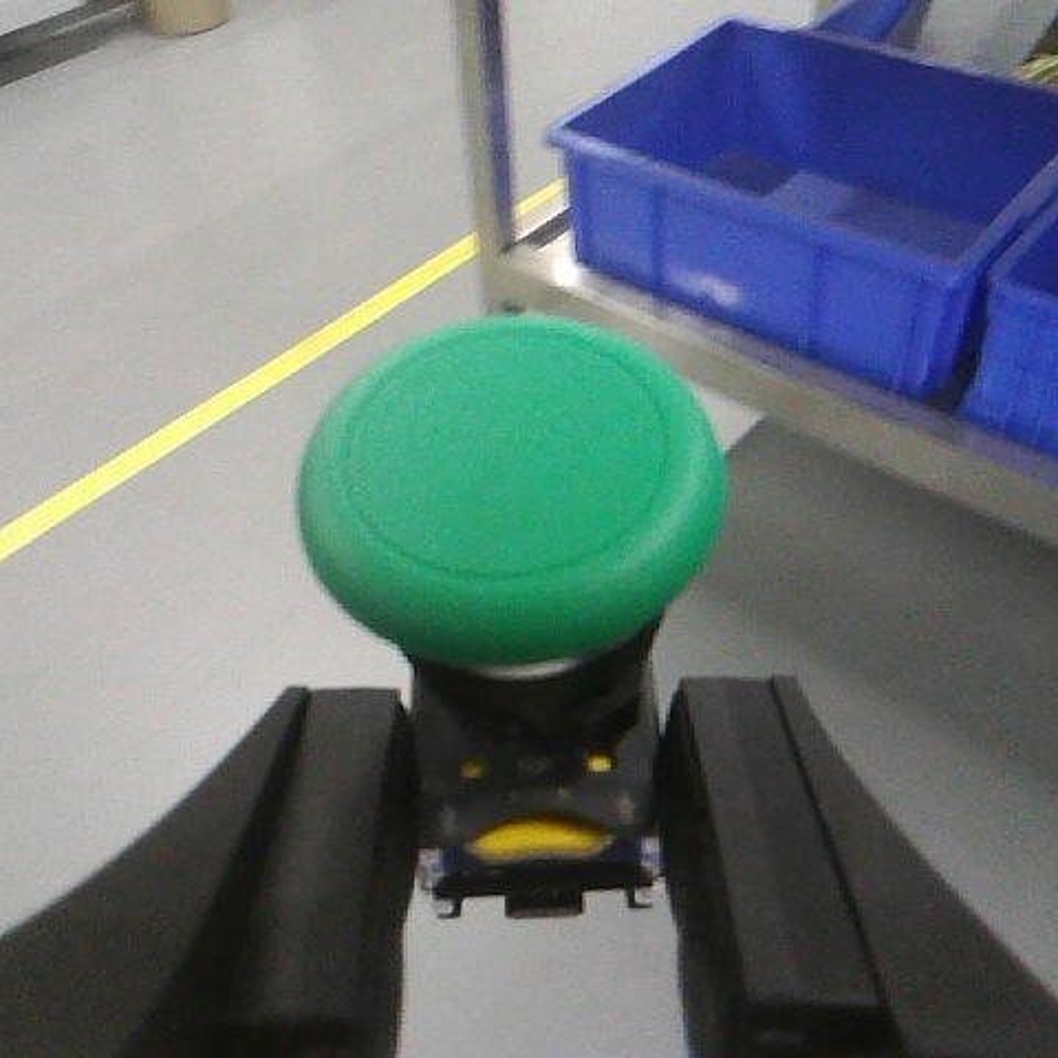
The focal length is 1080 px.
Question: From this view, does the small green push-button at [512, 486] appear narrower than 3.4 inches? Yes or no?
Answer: yes

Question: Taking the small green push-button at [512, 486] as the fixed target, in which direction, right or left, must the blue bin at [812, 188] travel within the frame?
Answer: left

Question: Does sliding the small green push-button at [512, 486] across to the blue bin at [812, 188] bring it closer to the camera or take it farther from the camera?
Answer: farther

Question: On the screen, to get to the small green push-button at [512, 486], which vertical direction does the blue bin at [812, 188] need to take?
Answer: down

